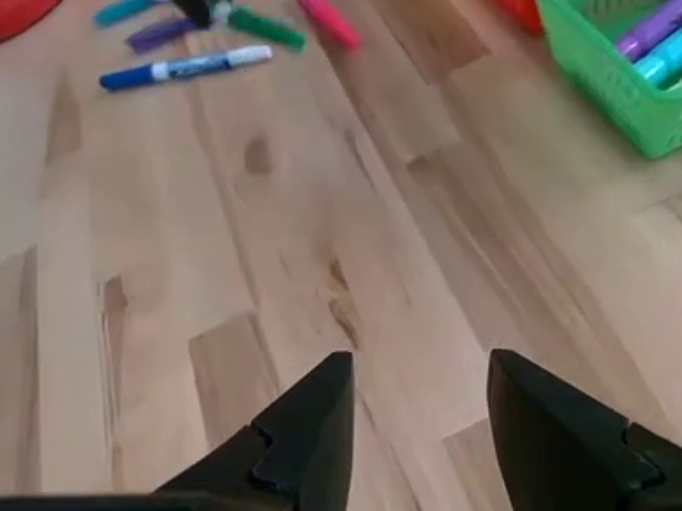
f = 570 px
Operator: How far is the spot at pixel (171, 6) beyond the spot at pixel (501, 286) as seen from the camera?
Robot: 0.219m
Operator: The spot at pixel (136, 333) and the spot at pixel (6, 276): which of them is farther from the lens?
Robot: the spot at pixel (6, 276)
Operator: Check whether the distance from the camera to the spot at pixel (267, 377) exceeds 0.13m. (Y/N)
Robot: Y
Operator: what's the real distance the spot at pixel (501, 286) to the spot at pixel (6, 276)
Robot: 0.307m
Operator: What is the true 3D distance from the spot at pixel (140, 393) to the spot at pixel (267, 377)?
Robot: 0.070m
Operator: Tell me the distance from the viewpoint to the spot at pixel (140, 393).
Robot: 0.288m
